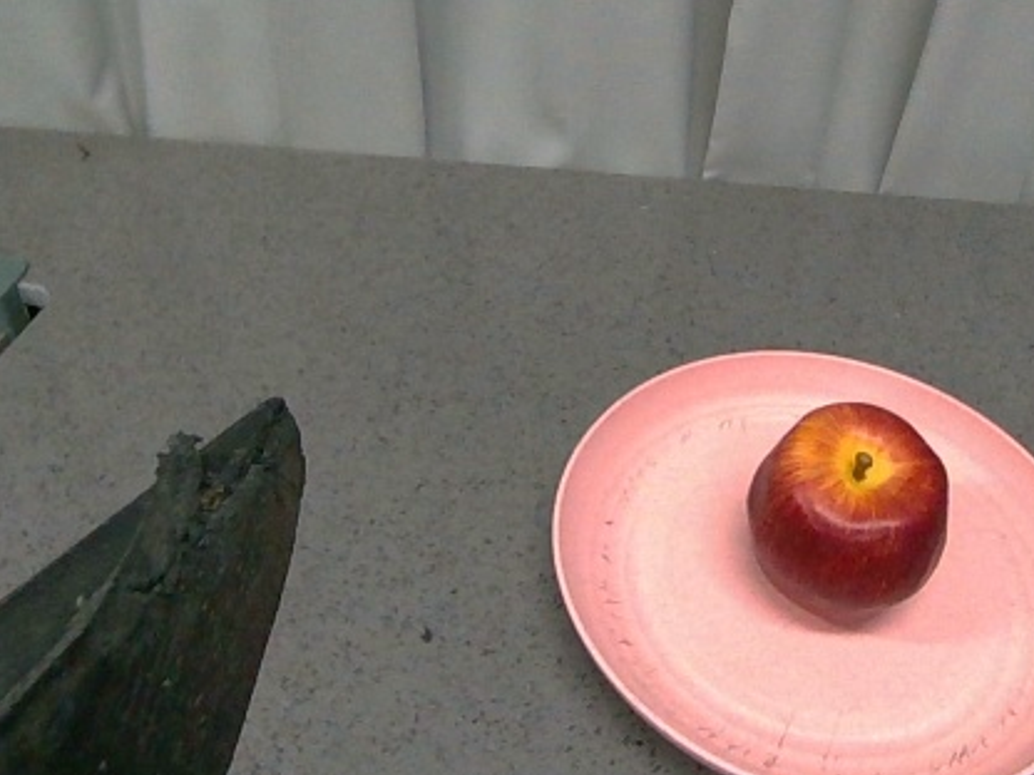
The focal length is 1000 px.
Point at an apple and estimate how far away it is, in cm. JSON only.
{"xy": [848, 498], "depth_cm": 37.3}
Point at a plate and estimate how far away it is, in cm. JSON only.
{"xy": [925, 709], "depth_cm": 37.8}
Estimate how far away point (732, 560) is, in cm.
42.9
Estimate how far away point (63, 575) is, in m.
0.07
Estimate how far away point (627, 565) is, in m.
0.42
